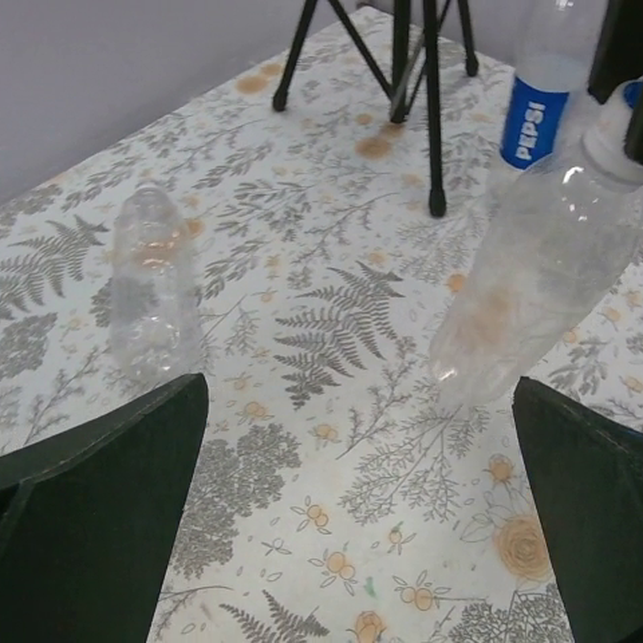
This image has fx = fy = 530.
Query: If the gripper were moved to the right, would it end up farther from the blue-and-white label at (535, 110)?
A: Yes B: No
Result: B: No
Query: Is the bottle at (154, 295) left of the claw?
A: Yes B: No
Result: A: Yes
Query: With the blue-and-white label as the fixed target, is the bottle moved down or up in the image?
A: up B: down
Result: A: up
